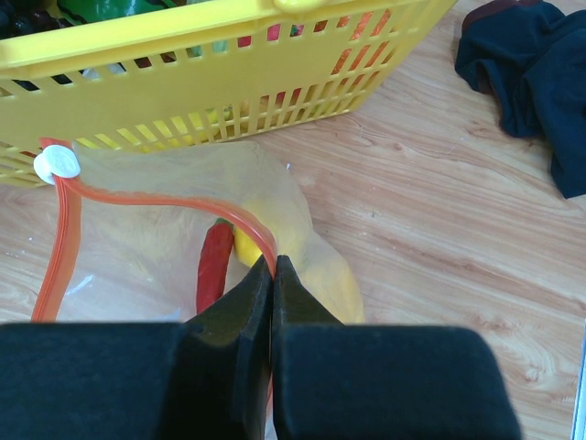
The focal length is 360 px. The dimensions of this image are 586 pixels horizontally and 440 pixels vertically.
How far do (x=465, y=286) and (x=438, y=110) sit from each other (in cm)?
21.3

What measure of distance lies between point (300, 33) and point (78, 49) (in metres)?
0.13

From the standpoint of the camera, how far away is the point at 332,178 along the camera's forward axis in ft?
1.35

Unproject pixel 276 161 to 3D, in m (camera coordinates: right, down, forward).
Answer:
(-0.016, -0.064, 0.406)

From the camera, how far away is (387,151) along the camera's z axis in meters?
0.42

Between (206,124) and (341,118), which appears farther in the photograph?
(341,118)

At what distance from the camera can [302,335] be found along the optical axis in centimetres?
3.3

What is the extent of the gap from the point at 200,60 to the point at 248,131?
0.532 ft

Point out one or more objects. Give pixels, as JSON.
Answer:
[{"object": "red-orange zipper", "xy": [157, 200]}, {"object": "red chili", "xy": [215, 261]}, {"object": "basket wall", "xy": [183, 55]}]

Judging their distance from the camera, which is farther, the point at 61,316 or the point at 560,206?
the point at 560,206

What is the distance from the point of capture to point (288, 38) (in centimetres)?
22.3

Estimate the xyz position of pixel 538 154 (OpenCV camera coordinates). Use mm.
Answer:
(307, -78, 436)

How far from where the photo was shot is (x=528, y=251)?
0.41m

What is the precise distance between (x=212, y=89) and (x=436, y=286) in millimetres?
310

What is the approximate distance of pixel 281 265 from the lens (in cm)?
12.9

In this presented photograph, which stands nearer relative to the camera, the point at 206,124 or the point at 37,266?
the point at 206,124

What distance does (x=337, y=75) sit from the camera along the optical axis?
0.30 meters

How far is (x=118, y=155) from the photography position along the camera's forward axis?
1.096 ft
